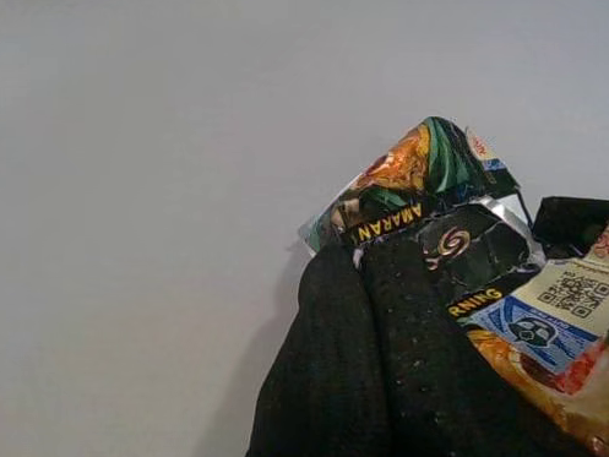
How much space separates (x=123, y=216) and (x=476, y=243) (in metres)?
0.103

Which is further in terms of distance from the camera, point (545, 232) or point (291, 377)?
point (545, 232)

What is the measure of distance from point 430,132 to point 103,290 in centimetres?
9.5

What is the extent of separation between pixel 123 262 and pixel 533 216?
12.3 centimetres

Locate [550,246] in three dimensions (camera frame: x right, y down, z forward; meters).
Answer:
(0.056, 0.004, 0.113)

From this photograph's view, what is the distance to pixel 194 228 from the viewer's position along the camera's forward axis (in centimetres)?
15.1

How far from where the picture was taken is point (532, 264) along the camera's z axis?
11.0 cm

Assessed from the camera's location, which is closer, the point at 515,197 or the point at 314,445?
the point at 314,445

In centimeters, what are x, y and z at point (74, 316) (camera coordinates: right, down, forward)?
(-5.9, 2.3, 13.1)

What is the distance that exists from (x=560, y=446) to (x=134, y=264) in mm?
115

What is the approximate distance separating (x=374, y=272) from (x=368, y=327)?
20 mm

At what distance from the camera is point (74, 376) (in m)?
0.120

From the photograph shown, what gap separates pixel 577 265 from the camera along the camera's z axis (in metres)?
0.102

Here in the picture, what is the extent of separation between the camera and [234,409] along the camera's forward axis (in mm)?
114

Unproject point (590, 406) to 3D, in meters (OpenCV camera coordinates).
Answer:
(0.042, 0.026, 0.073)

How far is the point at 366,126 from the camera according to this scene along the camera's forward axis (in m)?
0.185

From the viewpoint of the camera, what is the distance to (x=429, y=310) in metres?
0.073

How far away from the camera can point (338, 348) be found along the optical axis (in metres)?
0.064

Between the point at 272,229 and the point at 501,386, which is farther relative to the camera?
the point at 272,229

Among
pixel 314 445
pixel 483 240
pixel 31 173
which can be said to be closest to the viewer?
pixel 314 445

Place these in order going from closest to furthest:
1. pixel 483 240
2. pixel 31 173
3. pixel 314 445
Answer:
pixel 314 445 → pixel 483 240 → pixel 31 173

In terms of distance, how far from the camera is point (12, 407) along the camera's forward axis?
116mm
